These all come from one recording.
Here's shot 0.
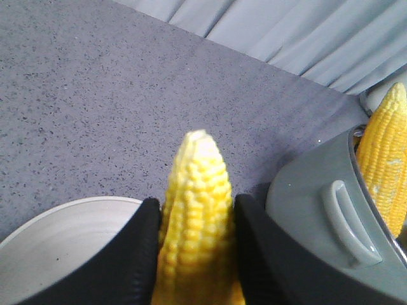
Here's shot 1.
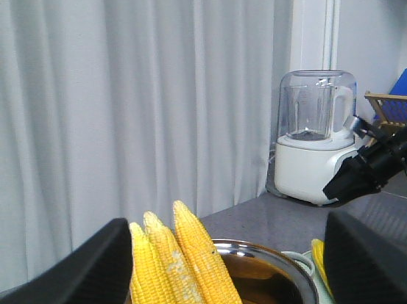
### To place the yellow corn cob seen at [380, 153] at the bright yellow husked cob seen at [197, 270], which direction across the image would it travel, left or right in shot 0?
left

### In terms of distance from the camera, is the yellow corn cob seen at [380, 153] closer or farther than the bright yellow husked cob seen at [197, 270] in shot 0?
farther

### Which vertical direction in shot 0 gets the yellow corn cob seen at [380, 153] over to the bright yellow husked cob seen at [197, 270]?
down

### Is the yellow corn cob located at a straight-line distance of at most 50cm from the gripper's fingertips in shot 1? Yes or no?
Yes

